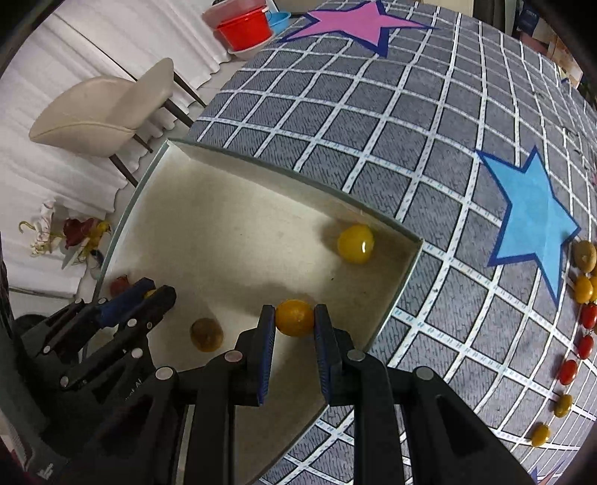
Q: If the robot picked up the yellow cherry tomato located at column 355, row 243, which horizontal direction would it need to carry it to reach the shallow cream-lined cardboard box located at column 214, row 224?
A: left
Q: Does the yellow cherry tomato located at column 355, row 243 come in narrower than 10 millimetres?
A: No
